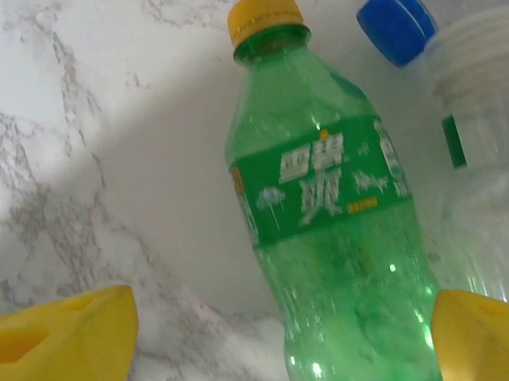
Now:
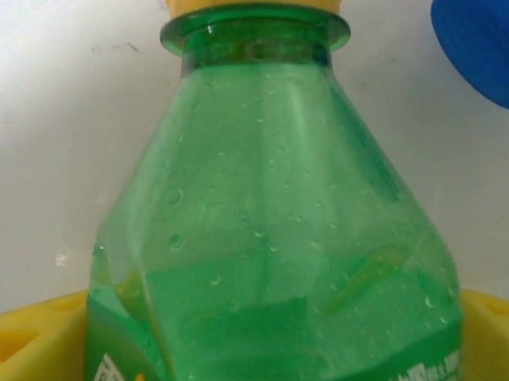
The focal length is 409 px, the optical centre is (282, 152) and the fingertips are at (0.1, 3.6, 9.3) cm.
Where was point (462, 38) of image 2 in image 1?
[371, 33]
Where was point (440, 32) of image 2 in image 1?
[364, 31]
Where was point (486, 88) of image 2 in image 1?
[389, 57]
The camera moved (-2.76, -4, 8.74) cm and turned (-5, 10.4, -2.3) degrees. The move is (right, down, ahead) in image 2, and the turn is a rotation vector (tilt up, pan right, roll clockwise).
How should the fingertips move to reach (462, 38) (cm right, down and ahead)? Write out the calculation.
Same point in image 1: (371, 33)
Lens distortion: small
With the camera's turn undone = (371, 33) rotated by (5, -10.4, 2.3) degrees = (302, -1)
Parallax in x = 302 - 462 = -160 px
Pixels from centre = 302 - 282 = 20 px
Depth = (focal length * move right - pixels from centre * move ahead) / parallax = (409 * (-2.76) - 20 * 8.74) / (-160) = (-1128.84 - 174.8) / (-160) = -1303.64 / (-160) = 8.1 cm
Right of the camera = (x - centre x) * depth / focal length = (462 - 282) * 8.1 / 409 = 3.6 cm
Down from the camera = (y - centre y) * depth / focal length = (38 - 152) * 8.1 / 409 = -2.3 cm
Offset = (right, down, depth) - fingertips = (3.6, -2.3, 8.1) - (0.1, 3.6, 9.3) = (3.5, -5.9, -1.2) cm
Between the fingers? no
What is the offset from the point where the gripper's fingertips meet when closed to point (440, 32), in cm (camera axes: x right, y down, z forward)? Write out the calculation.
Same point in image 1: (364, 31)
Lens distortion: small
With the camera's turn undone = (364, 31) rotated by (5, -10.4, 2.3) degrees = (295, -4)
Parallax in x = 295 - 440 = -145 px
Pixels from centre = 295 - 282 = 13 px
Depth = (focal length * move right - pixels from centre * move ahead) / parallax = (409 * (-2.76) - 13 * 8.74) / (-145) = (-1128.84 - 113.62) / (-145) = -1242.46 / (-145) = 8.6 cm
Right of the camera = (x - centre x) * depth / focal length = (440 - 282) * 8.6 / 409 = 3.3 cm
Down from the camera = (y - centre y) * depth / focal length = (32 - 152) * 8.6 / 409 = -2.5 cm
Offset = (right, down, depth) - fingertips = (3.3, -2.5, 8.6) - (0.1, 3.6, 9.3) = (3.2, -6.1, -0.7) cm
Between the fingers? no
